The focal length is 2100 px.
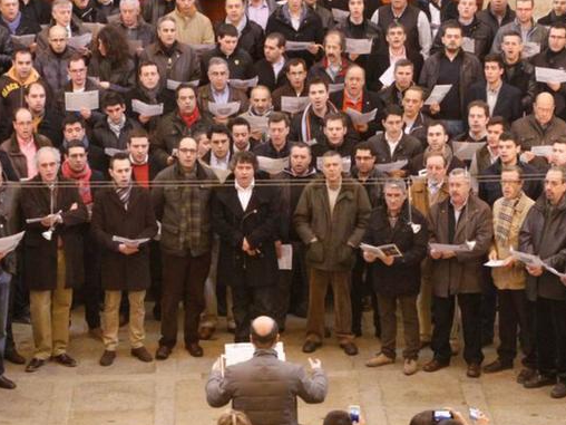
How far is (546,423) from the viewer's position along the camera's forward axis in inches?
623

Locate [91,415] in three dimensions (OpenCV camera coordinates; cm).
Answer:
(-146, 155, 1597)

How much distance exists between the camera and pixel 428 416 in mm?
11925

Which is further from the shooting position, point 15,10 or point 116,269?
point 15,10

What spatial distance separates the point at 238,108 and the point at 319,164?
1228 mm

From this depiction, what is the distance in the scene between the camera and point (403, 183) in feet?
54.8

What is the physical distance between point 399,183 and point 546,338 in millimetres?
1680

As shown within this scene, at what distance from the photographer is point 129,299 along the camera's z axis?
17.2 m

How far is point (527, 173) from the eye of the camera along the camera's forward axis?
56.8 ft

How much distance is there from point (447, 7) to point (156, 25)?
2.92 meters

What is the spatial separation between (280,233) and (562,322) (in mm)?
2449

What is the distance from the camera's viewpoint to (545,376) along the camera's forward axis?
16.6 m

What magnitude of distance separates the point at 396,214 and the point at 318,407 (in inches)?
66.0

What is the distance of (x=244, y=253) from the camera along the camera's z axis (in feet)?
56.1

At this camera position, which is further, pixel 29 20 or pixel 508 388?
pixel 29 20

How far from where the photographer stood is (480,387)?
1657 centimetres

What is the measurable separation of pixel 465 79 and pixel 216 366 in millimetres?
6483

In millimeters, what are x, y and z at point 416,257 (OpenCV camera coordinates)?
(1052, 352, 16608)

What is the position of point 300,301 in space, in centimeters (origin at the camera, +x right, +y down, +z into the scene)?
(15, 78, 1831)

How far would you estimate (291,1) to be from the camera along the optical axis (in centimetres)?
1994

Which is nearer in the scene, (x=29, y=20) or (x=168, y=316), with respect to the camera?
(x=168, y=316)
